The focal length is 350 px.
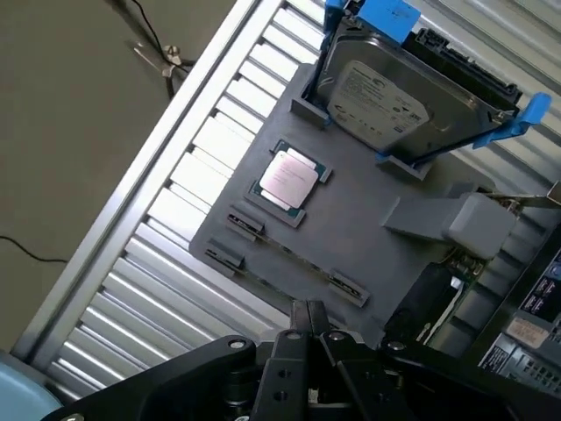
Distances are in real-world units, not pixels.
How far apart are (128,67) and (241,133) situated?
106.9cm

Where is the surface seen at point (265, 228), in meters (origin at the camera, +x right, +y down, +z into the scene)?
(-0.014, 0.013, 0.321)

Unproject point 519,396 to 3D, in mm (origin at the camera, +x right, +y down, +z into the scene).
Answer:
(54, 41, 77)

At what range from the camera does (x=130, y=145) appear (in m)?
1.182

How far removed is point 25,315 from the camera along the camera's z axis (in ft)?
3.971

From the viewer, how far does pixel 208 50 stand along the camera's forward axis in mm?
322

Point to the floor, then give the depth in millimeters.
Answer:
(71,131), 1193 millimeters

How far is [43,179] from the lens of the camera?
3.935 ft

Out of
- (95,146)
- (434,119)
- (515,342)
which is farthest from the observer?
(95,146)

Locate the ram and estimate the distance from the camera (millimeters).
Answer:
[287, 267], 322 millimeters

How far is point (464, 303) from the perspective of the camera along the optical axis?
33.5 centimetres

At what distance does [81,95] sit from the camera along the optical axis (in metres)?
1.190

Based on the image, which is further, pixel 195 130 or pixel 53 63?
pixel 53 63

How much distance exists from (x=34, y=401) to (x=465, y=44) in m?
0.505

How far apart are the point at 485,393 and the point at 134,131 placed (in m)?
1.272

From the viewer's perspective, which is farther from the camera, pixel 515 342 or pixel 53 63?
pixel 53 63

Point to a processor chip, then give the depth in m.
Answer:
[287, 178], 0.305 m

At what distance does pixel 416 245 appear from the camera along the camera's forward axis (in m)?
0.322

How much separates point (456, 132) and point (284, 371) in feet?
0.597

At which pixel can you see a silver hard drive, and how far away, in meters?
(394, 101), 0.212 meters

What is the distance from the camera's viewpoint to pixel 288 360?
91mm
